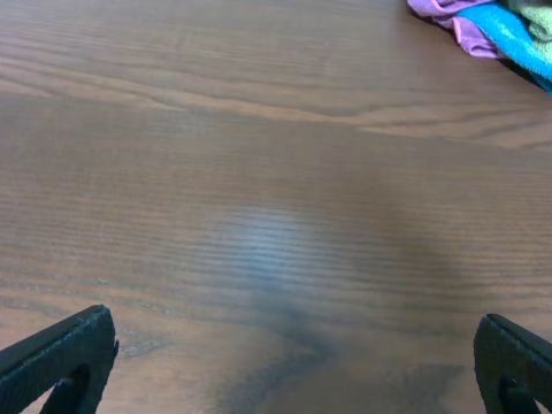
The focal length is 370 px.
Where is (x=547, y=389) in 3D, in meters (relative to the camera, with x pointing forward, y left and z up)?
(0.068, -0.052, -0.035)

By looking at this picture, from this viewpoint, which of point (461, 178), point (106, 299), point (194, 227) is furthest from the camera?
point (461, 178)

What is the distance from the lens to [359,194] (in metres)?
0.265

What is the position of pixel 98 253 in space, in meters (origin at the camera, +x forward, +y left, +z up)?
(0.227, 0.106, -0.028)

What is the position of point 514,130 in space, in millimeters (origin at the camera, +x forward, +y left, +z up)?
(318, -211, 68)

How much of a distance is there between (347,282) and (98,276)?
0.146 m

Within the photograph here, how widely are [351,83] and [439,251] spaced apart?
7.04 inches

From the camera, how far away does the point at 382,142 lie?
0.298 metres

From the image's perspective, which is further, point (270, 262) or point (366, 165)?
point (366, 165)

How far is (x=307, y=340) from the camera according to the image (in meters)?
0.204

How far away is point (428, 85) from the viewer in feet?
1.138

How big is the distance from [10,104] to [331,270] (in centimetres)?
27.7

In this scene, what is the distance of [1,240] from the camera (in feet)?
0.749

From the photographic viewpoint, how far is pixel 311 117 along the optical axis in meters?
0.310

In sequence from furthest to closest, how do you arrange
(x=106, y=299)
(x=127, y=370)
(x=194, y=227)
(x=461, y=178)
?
(x=461, y=178), (x=194, y=227), (x=106, y=299), (x=127, y=370)

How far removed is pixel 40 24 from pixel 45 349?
0.396 meters

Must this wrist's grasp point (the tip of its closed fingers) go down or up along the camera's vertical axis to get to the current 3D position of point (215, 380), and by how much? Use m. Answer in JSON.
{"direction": "down", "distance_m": 0.053}

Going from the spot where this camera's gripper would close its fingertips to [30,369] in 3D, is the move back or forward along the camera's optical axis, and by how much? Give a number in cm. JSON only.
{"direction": "back", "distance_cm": 2.6}

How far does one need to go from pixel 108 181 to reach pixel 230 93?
0.126 meters

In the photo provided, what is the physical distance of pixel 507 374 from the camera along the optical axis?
8.1cm

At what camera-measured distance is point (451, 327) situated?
0.696ft

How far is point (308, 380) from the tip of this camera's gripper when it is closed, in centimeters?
11.3

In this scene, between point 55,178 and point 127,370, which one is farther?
point 55,178

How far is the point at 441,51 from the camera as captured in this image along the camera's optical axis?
15.13 inches

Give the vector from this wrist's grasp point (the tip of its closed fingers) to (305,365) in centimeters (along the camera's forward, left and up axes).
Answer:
(10.1, -1.2, -4.9)

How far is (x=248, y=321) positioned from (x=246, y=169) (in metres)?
0.111

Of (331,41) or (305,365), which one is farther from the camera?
(331,41)
